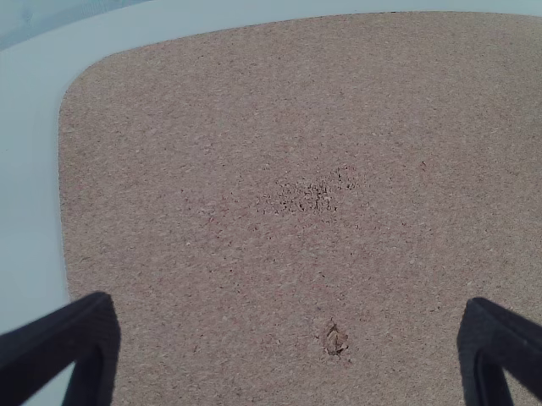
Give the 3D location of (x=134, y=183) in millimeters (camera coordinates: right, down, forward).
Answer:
(-80, -14, 224)

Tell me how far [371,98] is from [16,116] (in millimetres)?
217

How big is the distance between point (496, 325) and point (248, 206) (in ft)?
0.524

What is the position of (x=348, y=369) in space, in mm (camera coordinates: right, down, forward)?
(26, 72, 200)

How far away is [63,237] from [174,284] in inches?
2.58

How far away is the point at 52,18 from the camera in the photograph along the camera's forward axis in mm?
269

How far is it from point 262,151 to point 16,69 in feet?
0.609

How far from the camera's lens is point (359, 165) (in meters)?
0.236

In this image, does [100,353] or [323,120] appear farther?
[323,120]

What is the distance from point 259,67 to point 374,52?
2.79 inches

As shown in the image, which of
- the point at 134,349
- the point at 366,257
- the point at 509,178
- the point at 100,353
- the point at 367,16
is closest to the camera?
the point at 100,353

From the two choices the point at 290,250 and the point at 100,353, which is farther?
the point at 290,250

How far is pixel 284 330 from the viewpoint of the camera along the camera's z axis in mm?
204

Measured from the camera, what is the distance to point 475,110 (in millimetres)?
257

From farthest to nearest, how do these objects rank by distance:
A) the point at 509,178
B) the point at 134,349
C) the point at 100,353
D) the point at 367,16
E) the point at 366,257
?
the point at 367,16, the point at 509,178, the point at 366,257, the point at 134,349, the point at 100,353

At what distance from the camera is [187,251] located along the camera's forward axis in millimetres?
214

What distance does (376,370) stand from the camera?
0.201m

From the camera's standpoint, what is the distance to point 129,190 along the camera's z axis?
22.3cm

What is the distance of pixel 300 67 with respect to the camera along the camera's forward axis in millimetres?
257

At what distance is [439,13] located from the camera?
0.941 feet

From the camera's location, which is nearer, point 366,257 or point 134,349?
point 134,349

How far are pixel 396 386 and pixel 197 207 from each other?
128 mm

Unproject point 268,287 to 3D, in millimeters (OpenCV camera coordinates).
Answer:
(-11, 34, 211)
